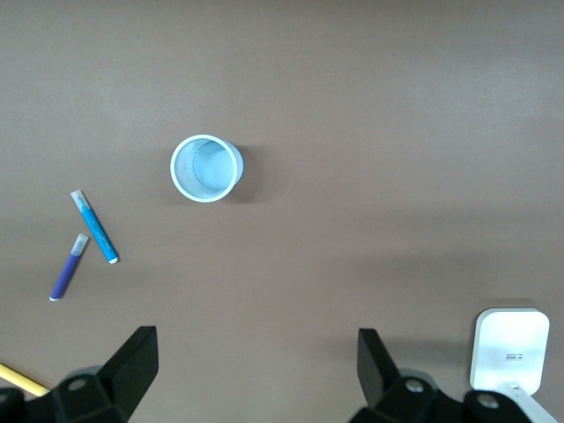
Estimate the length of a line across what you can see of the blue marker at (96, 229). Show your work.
True size ≈ 13.2 cm
Edge pixels: (75, 191), (114, 262)
Size in pixels = √((114 - 75)² + (262 - 191)²) = 81 px
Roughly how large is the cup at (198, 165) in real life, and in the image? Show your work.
True size ≈ 9.2 cm
Edge pixels: (173, 155), (237, 182)
Size in pixels = √((237 - 173)² + (182 - 155)²) = 69 px
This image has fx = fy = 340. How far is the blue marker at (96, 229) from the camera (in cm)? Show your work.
Distance = focal length · true size / size in pixels = 340 · 13.2 / 81 = 55.4 cm
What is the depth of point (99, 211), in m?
0.567
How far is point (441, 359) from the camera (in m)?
0.615
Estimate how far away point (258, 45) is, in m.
0.517
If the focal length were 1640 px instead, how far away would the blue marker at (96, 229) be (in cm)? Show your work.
Distance = focal length · true size / size in pixels = 1640 · 13.2 / 81 = 267.3 cm
